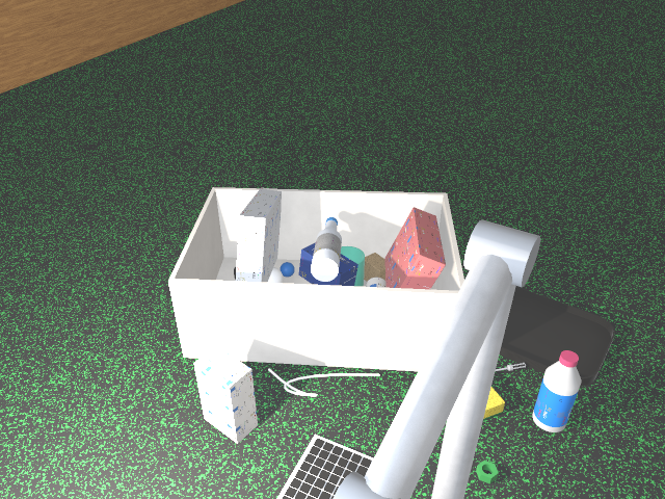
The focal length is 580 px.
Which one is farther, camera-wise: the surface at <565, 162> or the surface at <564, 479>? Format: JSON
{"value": "surface at <565, 162>"}
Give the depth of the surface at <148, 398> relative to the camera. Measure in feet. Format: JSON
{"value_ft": 4.0}
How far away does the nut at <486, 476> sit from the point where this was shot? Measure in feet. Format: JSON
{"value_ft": 3.5}
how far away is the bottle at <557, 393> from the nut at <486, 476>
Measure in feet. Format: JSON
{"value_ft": 0.7}
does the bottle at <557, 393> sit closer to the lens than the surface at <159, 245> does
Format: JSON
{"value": true}
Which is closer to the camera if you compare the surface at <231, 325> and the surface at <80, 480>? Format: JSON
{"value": "surface at <80, 480>"}
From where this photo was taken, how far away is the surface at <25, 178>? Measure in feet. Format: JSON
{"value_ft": 6.6}
